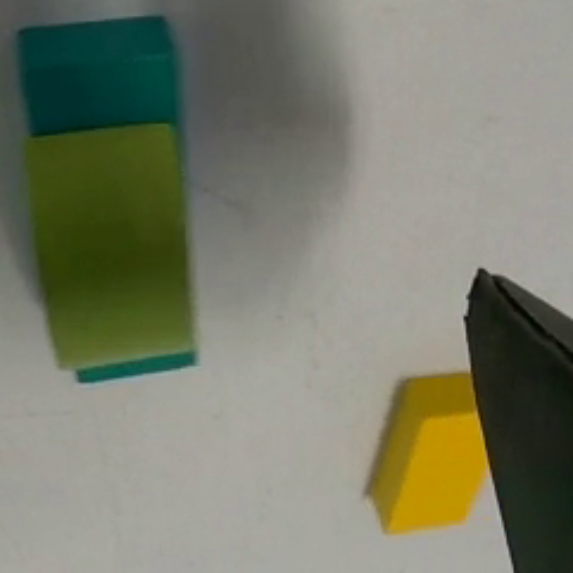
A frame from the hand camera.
[request] Would lifting the yellow-green block near (105, 186) straight up in the picture leave it on the right side of the image?
[reply] no
[request] Suppose a robot labels objects in order along a horizontal pass, and the teal block near (91, 77) gets an earlier label than the small yellow block near (433, 464). Did it start at the left or right?
[reply] left
[request] With pixel x growing to the right, is the x of the small yellow block near (433, 464) minus the x of the yellow-green block near (105, 186) negative or positive?
[reply] positive
[request] Were the two exactly the same model, which would appear tinier in this gripper's view, the yellow-green block near (105, 186) or the small yellow block near (433, 464)?
[reply] the small yellow block
[request] In a y-up frame laid over the photo, is the y component of the offset vector from the teal block near (91, 77) toward the yellow-green block near (105, 186) negative or positive?
[reply] negative
[request] Assuming they are the same real size, which would fill more of this camera's frame, the small yellow block near (433, 464) or the teal block near (91, 77)?
[reply] the teal block
